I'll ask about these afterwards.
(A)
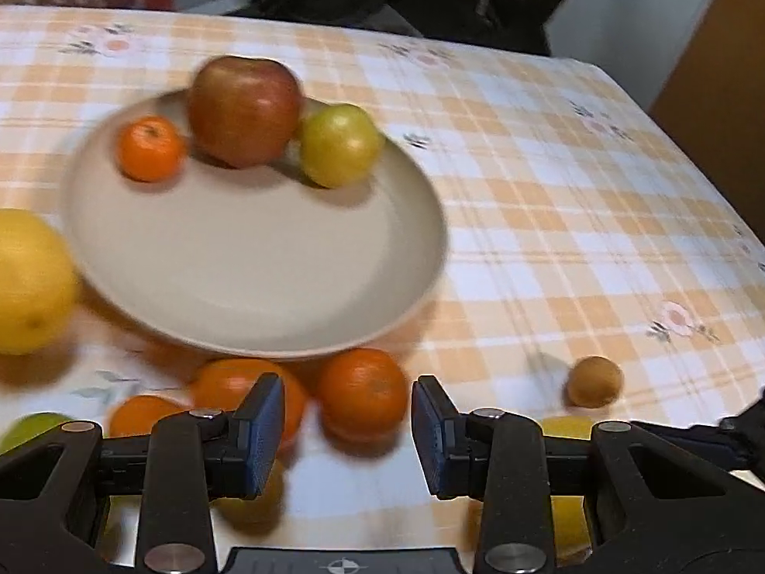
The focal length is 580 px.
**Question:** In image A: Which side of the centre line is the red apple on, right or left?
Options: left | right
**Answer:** left

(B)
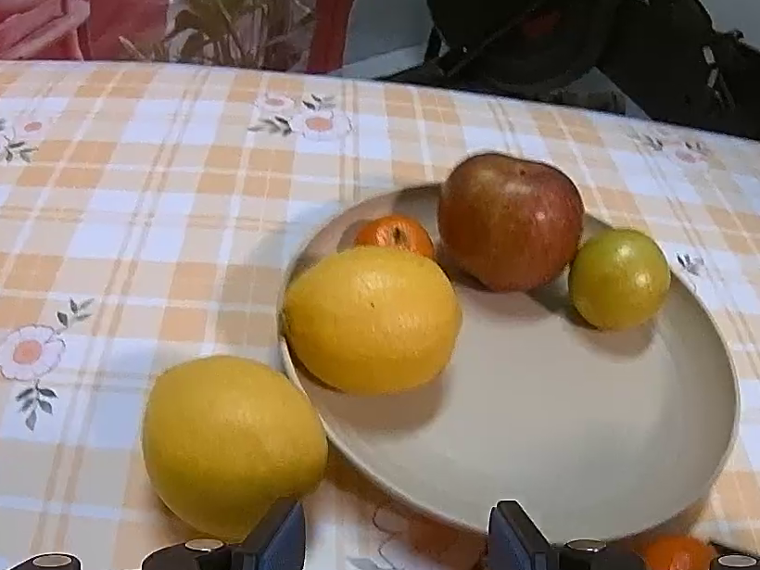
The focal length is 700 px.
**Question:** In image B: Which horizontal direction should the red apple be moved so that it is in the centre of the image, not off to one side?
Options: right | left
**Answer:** left

